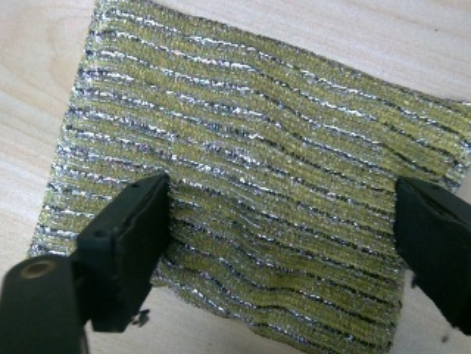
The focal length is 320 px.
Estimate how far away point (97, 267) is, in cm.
6.4
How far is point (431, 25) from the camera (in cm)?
10.9
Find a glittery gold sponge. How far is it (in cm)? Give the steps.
Location: (283, 136)
Edge pixels: (218, 313), (299, 48)
Apparent span = sqrt((299 - 218)**2 + (313 - 48)**2) = 277 px
Real span ~ 9.4 cm
Depth = focal length * real span / apparent span = 320 * 9.4 / 277 = 10.9 cm
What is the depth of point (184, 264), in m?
0.095
